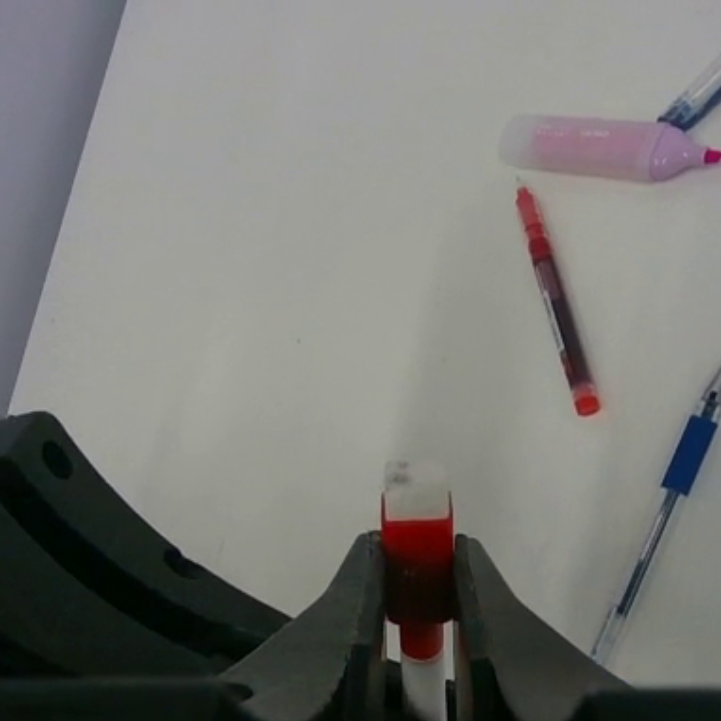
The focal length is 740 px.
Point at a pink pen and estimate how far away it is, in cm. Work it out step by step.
Pixel: (642, 151)
Opposite edges: (610, 176), (614, 122)
Span in the image = sqrt((614 - 610)^2 + (176 - 122)^2) = 54 px
Actual span ≈ 2.4 cm
Depth = focal length * actual span / span in the image = 740 * 2.4 / 54 = 32.9 cm
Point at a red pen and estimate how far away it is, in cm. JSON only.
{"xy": [555, 297], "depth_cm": 31.5}
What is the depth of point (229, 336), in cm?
44.1
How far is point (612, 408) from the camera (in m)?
0.297
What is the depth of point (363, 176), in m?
0.406
